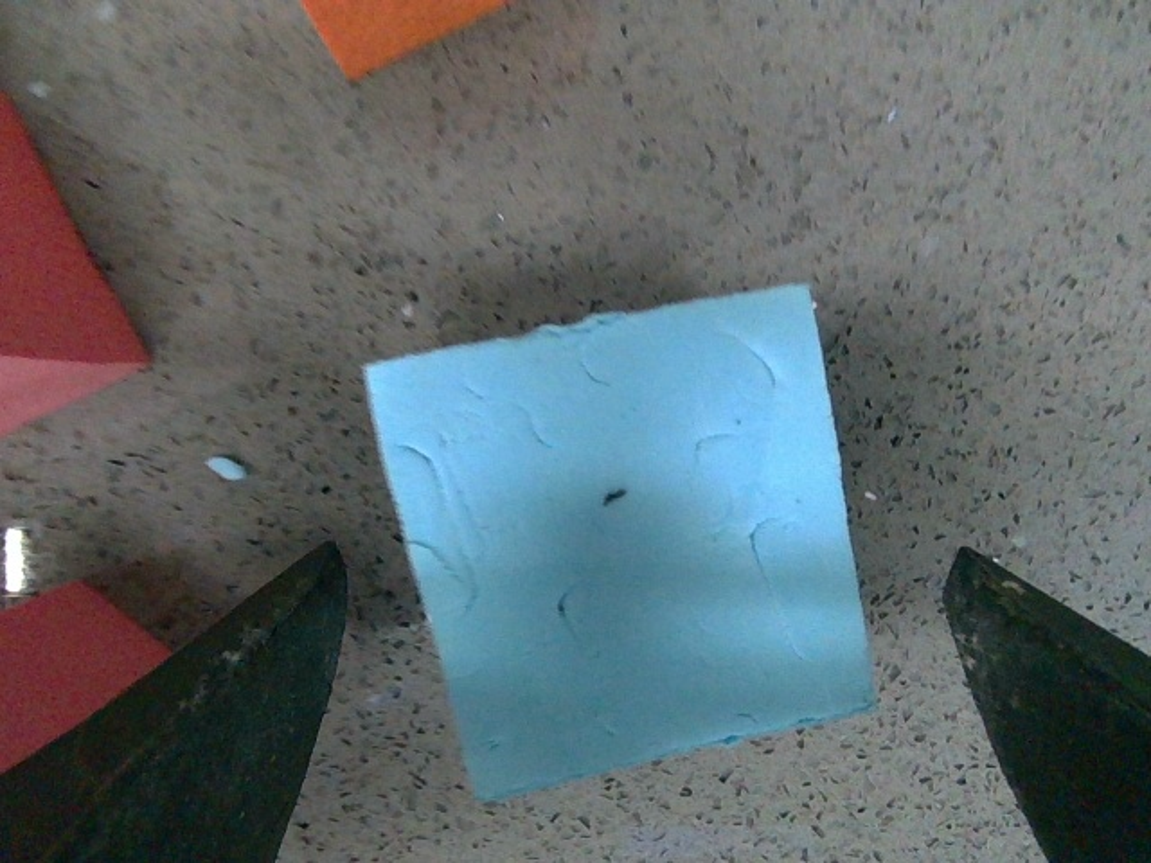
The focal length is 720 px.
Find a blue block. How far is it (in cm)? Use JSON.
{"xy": [621, 529], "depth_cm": 9.2}
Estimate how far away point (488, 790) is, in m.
0.092
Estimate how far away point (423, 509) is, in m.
0.090
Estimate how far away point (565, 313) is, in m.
0.149
